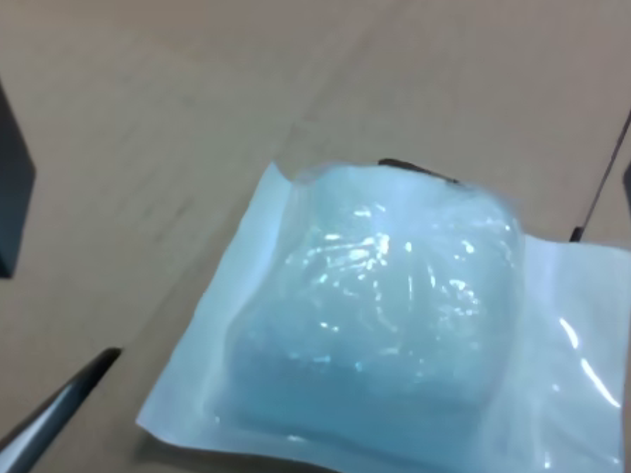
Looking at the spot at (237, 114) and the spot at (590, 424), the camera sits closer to the spot at (590, 424).
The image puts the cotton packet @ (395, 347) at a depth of 14.8 centimetres.
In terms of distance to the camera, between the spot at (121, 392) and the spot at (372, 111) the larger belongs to the spot at (372, 111).
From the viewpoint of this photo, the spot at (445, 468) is 15.5 centimetres away.
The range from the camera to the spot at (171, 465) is 15.9 centimetres.
